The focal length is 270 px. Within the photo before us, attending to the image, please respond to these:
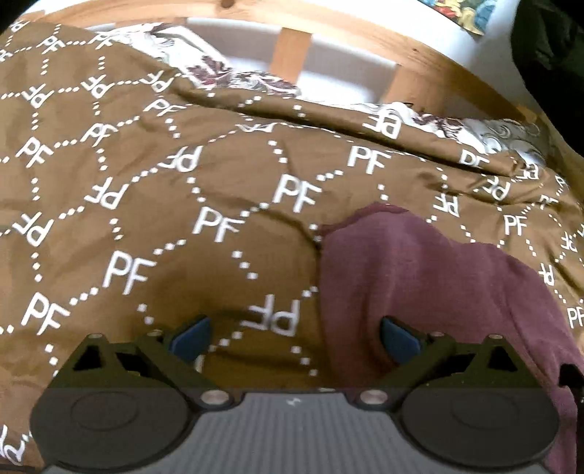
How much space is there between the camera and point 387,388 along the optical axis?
62mm

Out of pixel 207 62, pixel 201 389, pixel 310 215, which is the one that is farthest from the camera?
pixel 207 62

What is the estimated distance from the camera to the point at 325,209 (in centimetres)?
20.2

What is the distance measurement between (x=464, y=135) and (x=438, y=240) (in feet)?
0.83

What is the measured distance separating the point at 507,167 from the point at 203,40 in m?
0.44

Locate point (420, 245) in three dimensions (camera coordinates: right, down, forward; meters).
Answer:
(0.088, -0.005, 0.176)

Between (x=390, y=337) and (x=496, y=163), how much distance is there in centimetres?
24.1

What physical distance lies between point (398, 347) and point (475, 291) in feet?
0.29

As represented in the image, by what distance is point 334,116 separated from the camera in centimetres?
23.0

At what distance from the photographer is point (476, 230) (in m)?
0.23

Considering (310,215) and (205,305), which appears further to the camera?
(310,215)

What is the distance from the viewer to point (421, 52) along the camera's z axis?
304 mm

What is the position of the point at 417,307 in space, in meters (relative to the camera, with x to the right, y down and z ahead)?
(0.078, 0.035, 0.158)

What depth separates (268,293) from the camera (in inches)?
6.76

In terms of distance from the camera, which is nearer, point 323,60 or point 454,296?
point 454,296

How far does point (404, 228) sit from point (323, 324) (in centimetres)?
8.8

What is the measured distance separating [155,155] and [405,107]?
0.36m

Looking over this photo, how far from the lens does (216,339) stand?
14.8 cm

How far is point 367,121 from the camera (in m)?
0.23

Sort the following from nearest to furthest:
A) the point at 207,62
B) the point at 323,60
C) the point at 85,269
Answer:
1. the point at 85,269
2. the point at 207,62
3. the point at 323,60

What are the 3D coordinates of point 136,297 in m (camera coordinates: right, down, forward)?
(-0.099, 0.028, 0.146)

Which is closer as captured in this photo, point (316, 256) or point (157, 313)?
point (157, 313)

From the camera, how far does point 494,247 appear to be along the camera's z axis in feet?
0.63
